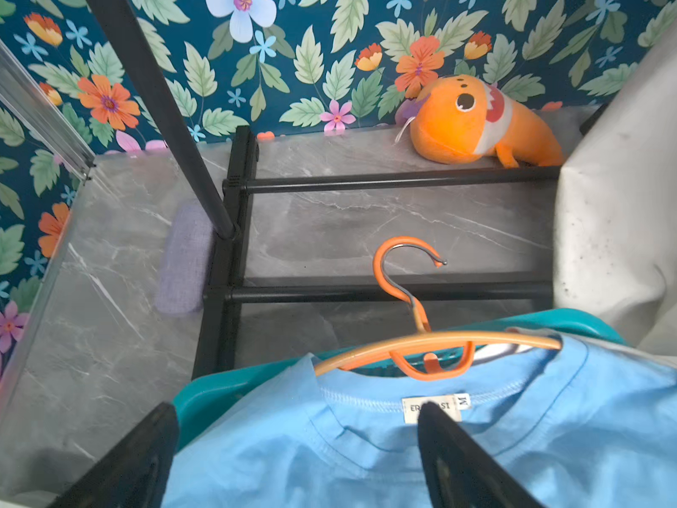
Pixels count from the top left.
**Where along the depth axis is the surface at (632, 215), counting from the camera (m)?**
roughly 0.317 m

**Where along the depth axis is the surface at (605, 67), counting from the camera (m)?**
roughly 0.497 m

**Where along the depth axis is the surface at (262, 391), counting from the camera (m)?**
roughly 0.182 m

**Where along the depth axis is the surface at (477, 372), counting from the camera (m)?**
roughly 0.226 m

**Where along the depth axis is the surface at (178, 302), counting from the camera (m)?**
roughly 0.311 m

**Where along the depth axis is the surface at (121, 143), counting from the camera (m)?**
roughly 0.459 m

